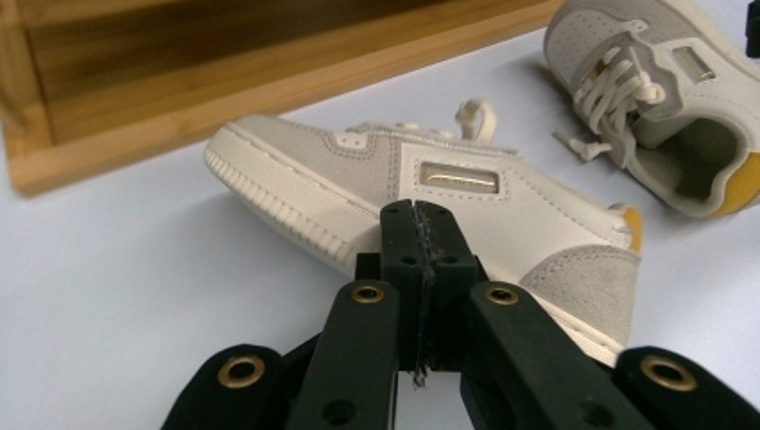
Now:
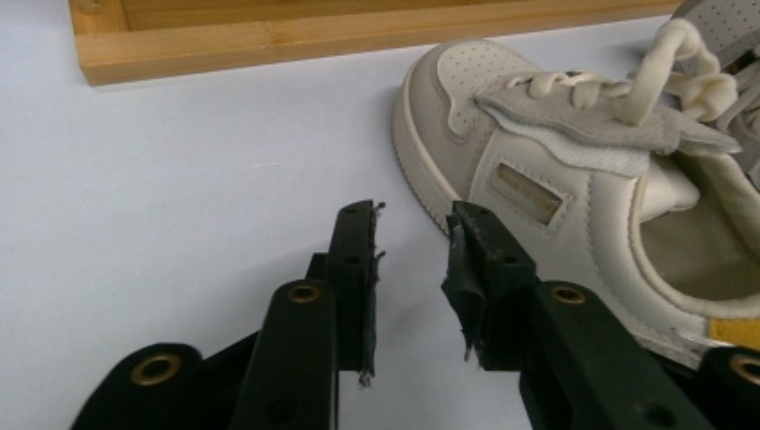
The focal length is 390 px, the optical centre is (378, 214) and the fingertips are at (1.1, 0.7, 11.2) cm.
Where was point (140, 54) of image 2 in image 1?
[64, 165]
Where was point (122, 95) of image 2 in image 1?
[53, 203]
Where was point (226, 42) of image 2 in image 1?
[138, 139]
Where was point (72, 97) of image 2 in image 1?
[10, 214]
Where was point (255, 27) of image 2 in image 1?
[163, 120]
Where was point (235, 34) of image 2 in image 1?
[146, 130]
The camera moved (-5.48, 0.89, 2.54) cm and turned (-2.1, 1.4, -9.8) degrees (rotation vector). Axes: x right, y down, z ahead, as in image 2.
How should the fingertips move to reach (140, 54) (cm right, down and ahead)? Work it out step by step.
Same point in image 1: (64, 165)
Lens distortion: small
With the camera's turn undone = (64, 165) rotated by (2.1, -1.4, 9.8) degrees = (60, 94)
Shift in x = 60 − 140 = -80 px
Pixels from centre = 60 − 378 = -318 px
Depth = (focal length × move right − pixels from centre × move ahead) ÷ shift = (390 × (-5.48) − (-318) × 2.54) ÷ (-80) = (-2137.2 − (-807.72)) ÷ (-80) = -1329.48 ÷ (-80) = 16.6 cm
Right of the camera = (x − centre x) × depth ÷ focal length = (140 − 378) × 16.6 ÷ 390 = -10.1 cm
Down from the camera = (y − centre y) × depth ÷ focal length = (54 − 214) × 16.6 ÷ 390 = -6.8 cm
Offset = (right, down, depth) − fingertips = (-10.1, -6.8, 16.6) − (1.1, 0.7, 11.2) = (-11.2, -7.5, 5.4) cm
Between the fingers? no
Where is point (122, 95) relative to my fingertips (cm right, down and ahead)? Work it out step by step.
Same point in image 1: (53, 203)
Lens distortion: small
With the camera's turn undone = (53, 203) rotated by (2.1, -1.4, 9.8) degrees = (43, 131)
Shift in x = 43 − 122 = -79 px
Pixels from centre = 43 − 378 = -335 px
Depth = (focal length × move right − pixels from centre × move ahead) ÷ shift = (390 × (-5.48) − (-335) × 2.54) ÷ (-79) = (-2137.2 − (-850.9)) ÷ (-79) = -1286.3 ÷ (-79) = 16.3 cm
Right of the camera = (x − centre x) × depth ÷ focal length = (122 − 378) × 16.3 ÷ 390 = -10.7 cm
Down from the camera = (y − centre y) × depth ÷ focal length = (95 − 214) × 16.3 ÷ 390 = -5.0 cm
Offset = (right, down, depth) − fingertips = (-10.7, -5.0, 16.3) − (1.1, 0.7, 11.2) = (-11.8, -5.7, 5.1) cm
Between the fingers? no
